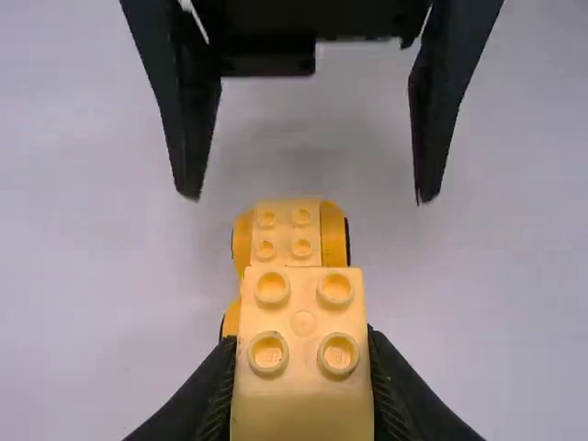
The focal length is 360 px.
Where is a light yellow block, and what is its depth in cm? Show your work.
Location: (303, 386)
Edges: (237, 353), (367, 353)
Size in the image = 367 - 237 = 130 px
Real size ≈ 3.1 cm
Distance from the camera = focal length · real size / size in the image = 360 · 3.1 / 130 = 8.6 cm
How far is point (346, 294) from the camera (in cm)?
9.4
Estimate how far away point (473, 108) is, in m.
0.25
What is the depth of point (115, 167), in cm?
25.4
